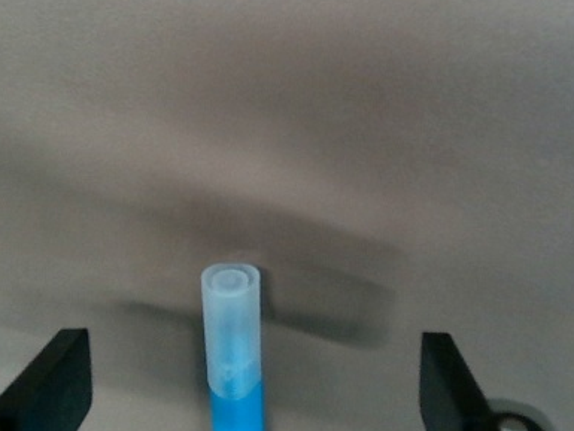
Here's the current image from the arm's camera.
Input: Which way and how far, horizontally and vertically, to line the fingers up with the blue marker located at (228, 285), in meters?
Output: 0.008 metres to the left, 0.021 metres up.
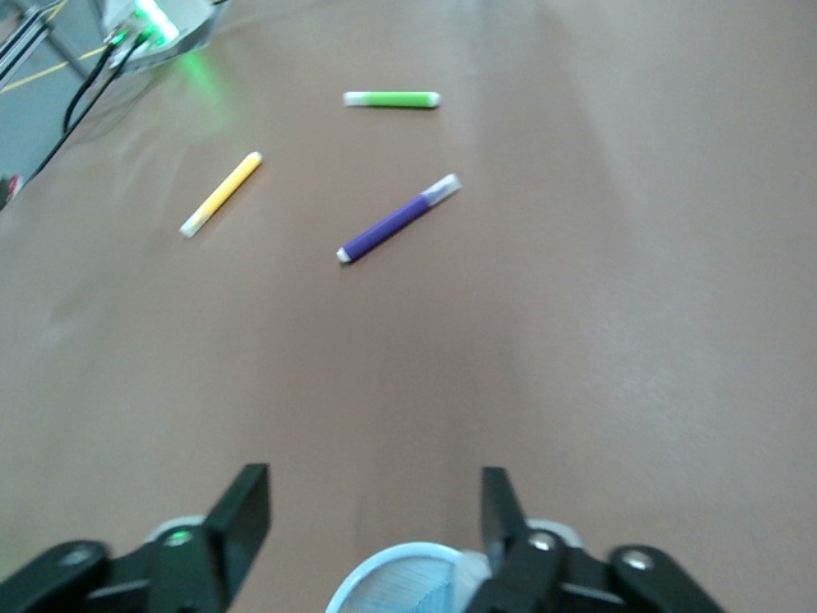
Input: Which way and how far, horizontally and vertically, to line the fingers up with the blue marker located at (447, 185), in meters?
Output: 0.048 metres to the right, 0.139 metres up.
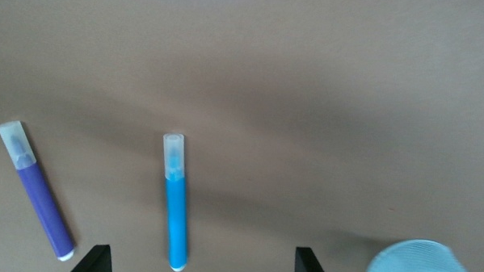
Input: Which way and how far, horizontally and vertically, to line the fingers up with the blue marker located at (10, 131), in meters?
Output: 0.154 metres to the left, 0.058 metres up.
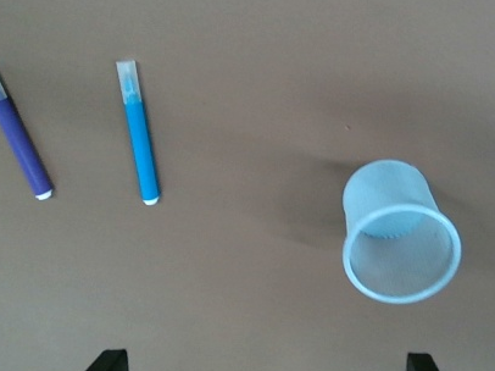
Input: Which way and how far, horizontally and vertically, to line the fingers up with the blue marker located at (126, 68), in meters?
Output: 0.137 metres to the left, 0.136 metres up.
